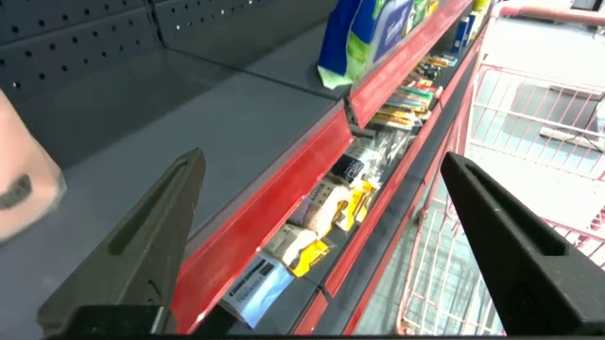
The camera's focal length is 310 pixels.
From where the picture was taken, the surface at (170, 274) is about 95 mm away.
From where the picture was taken, the surface at (48, 45) is about 359 mm away.
From where the picture was taken, the surface at (227, 195) is about 240 mm away.
From where the picture was taken, the surface at (477, 291) is about 1152 mm away.
From where the picture was taken, the surface at (340, 19) is about 316 mm away.
From where the picture was taken, the surface at (523, 53) is about 2564 mm away.
